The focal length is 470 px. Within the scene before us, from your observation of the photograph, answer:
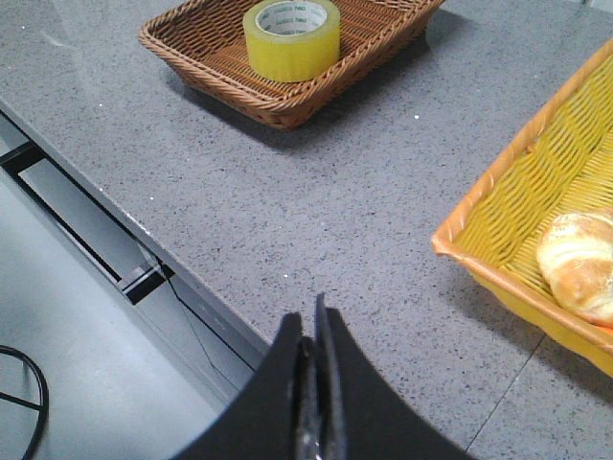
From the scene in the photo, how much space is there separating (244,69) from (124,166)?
0.622 ft

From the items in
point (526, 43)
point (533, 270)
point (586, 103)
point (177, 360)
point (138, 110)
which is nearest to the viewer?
point (533, 270)

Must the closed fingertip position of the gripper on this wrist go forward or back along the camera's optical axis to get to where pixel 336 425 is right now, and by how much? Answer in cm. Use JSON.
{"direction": "back", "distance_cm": 4.6}

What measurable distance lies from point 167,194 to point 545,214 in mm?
339

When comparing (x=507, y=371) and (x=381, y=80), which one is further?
(x=381, y=80)

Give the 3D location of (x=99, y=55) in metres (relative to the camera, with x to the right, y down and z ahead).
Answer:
(-0.273, -0.219, 0.637)

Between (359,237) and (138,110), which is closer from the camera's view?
(359,237)

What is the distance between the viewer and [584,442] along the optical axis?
0.292 meters

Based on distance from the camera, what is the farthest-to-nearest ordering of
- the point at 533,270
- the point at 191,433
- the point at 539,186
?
the point at 191,433
the point at 539,186
the point at 533,270

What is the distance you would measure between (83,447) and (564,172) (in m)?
1.182

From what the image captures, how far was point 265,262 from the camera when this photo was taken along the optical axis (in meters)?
0.397

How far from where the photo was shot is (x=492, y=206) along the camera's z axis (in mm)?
348

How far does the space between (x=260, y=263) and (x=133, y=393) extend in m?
0.983

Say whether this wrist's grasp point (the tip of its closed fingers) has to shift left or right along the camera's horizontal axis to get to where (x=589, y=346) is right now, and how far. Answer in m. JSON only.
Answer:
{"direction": "right", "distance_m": 0.160}

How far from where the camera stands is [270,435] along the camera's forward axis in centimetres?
6.6

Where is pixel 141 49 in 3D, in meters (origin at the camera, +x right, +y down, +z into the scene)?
(-0.218, -0.228, 0.639)

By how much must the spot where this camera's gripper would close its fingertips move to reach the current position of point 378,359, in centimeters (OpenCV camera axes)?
(5.0, 6.8, 21.9)

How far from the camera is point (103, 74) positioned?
60.5 centimetres

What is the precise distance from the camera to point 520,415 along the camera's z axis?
30.5cm

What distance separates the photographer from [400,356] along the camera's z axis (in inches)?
13.23

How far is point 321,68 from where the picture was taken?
0.536 meters

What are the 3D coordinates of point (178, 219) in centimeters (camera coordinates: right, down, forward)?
(-11.5, 0.1, 43.5)

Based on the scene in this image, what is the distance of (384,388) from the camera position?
0.079 m

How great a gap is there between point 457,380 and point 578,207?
0.631ft

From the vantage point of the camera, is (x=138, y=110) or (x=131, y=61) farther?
(x=131, y=61)

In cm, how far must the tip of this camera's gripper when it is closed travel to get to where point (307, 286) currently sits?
26.3

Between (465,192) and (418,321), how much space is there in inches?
5.65
